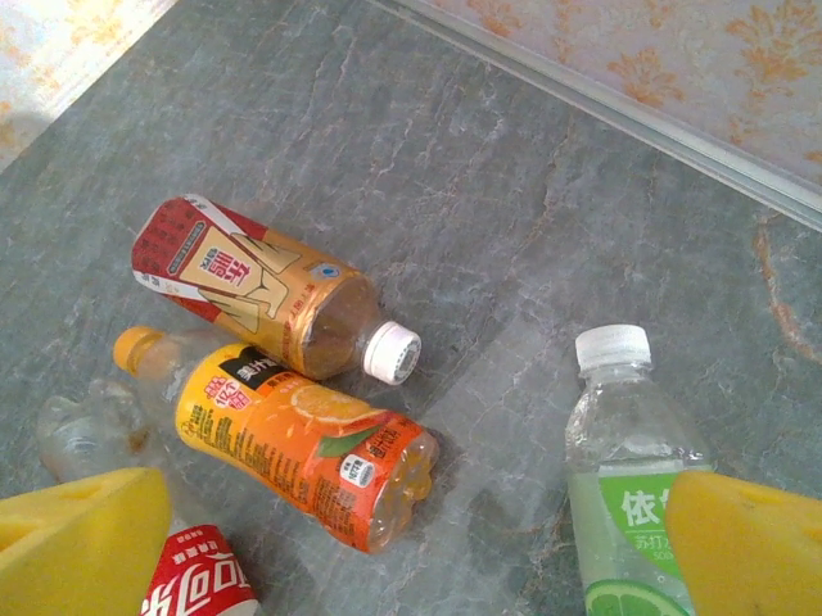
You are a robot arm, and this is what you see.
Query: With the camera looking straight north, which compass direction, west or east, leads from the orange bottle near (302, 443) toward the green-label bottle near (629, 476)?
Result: East
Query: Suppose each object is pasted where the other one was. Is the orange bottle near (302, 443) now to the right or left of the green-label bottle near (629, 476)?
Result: Right
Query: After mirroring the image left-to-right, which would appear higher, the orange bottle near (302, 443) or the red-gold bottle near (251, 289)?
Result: The red-gold bottle
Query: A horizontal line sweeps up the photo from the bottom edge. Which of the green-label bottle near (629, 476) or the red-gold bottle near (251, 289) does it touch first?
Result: The green-label bottle
